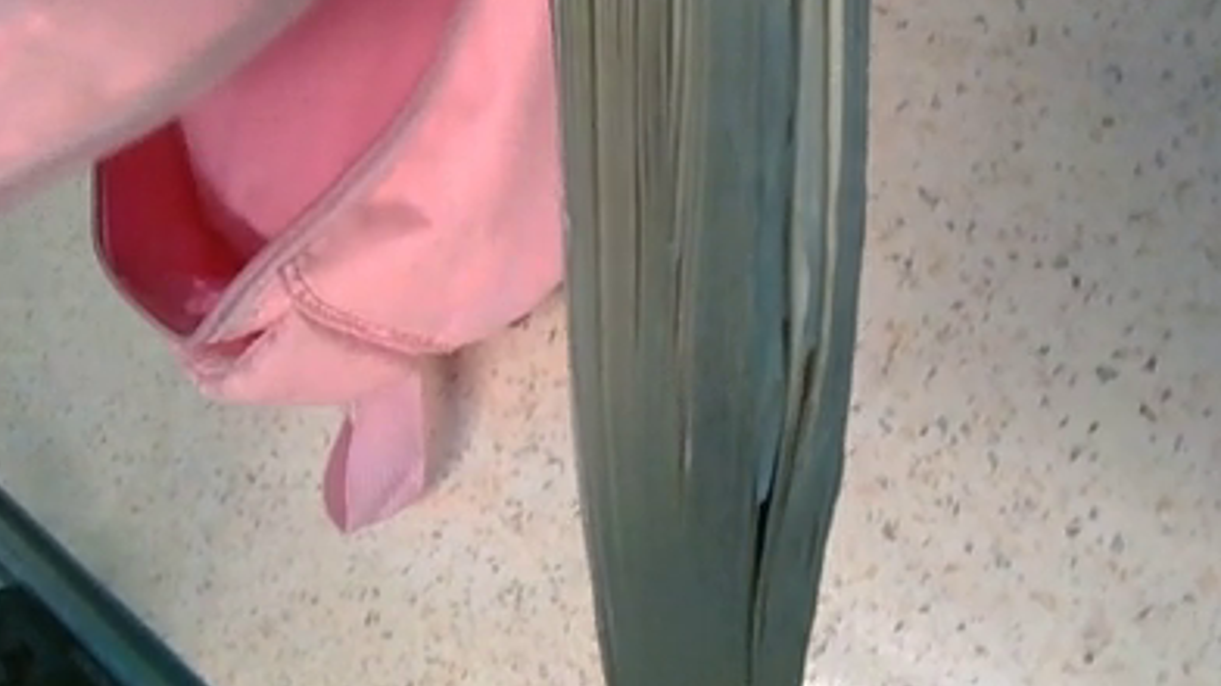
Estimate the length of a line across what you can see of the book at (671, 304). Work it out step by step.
Real size ≈ 1.6 cm
Opposite edges: (571, 304), (855, 304)
Size in the image = 855 − 571 = 284 px
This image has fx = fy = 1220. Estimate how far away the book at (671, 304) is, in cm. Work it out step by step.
Depth = focal length × real size / size in the image = 1220 × 1.6 / 284 = 6.9 cm
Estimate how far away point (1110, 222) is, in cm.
26.4
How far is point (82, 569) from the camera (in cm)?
55.7
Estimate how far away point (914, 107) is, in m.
0.295
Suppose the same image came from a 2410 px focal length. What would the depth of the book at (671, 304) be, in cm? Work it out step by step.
Depth = focal length × real size / size in the image = 2410 × 1.6 / 284 = 13.6 cm
